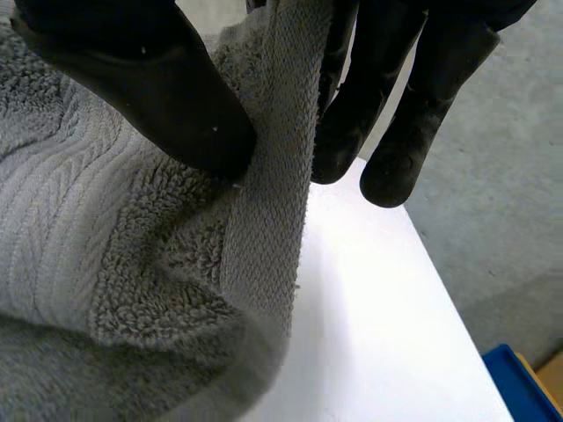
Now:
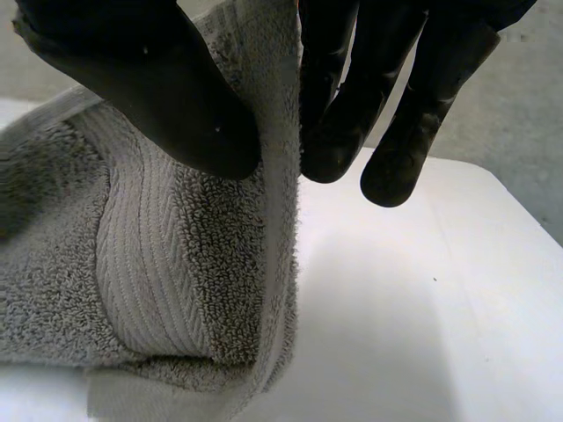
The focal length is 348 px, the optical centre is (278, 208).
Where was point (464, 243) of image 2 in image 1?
[340, 248]
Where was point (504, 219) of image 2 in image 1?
[389, 227]
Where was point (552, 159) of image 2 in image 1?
[443, 177]
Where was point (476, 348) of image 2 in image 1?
[312, 396]
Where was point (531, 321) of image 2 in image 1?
[387, 357]
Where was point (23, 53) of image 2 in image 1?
out of view
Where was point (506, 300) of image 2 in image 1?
[366, 326]
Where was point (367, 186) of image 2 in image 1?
on the gripper
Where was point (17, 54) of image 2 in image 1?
out of view
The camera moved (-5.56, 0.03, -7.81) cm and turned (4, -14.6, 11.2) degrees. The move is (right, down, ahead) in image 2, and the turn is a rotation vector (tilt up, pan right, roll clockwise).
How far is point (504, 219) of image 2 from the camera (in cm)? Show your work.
Match in image 1: (389, 227)
Lens distortion: small
With the camera's turn undone = (389, 227) rotated by (-4, 14.6, -11.2) degrees = (503, 221)
Shift in y = 221 − 219 = 2 px, too small to triangulate
Depth by eye ≈ 42.1 cm
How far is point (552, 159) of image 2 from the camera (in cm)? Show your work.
Match in image 1: (443, 177)
Lens distortion: small
With the camera's turn undone = (443, 177) rotated by (-4, 14.6, -11.2) degrees = (558, 152)
Shift in y = 152 − 159 = -7 px, too small to triangulate
Depth by eye ≈ 60.5 cm
